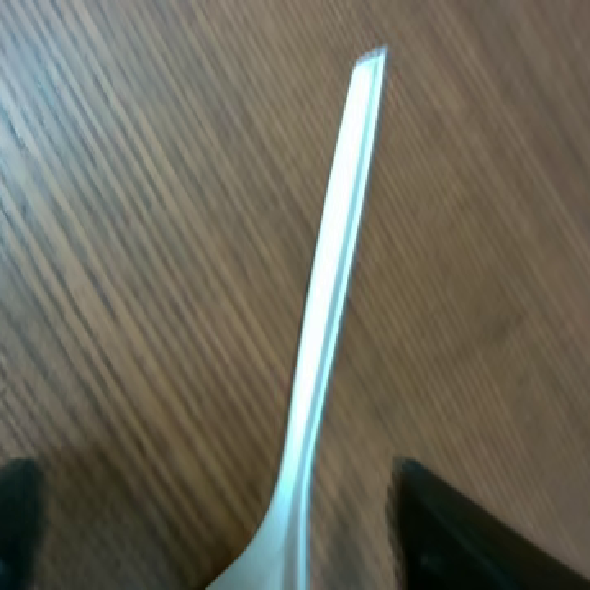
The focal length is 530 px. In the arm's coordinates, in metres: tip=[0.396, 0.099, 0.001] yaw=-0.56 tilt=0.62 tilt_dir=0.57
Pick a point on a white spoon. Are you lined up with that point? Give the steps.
White spoon: at (271, 566)
Going straight down, the gripper lands at: (192, 465)
Offset right in the picture ≈ 0.017 m
Offset up in the picture ≈ -0.022 m
Picture right, in the arm's axes = (cos(yaw), sin(yaw)) = (cos(-0.56), sin(-0.56)) = (0.847, -0.531)
Picture up, in the arm's axes = (-sin(yaw), cos(yaw)) = (0.531, 0.847)
Move = offset right × picture right + offset up × picture up = 0.017 × (0.847, -0.531) + (-0.022) × (0.531, 0.847) = (0.003, -0.028) m
New position = tip + move = (0.396, 0.099) + (0.003, -0.028) = (0.399, 0.071) m
Length of the move = √(0.003² + (-0.028)²) = 0.028 m
Lined up (within 0.02 m)? 0.028 ≥ 0.02, so no
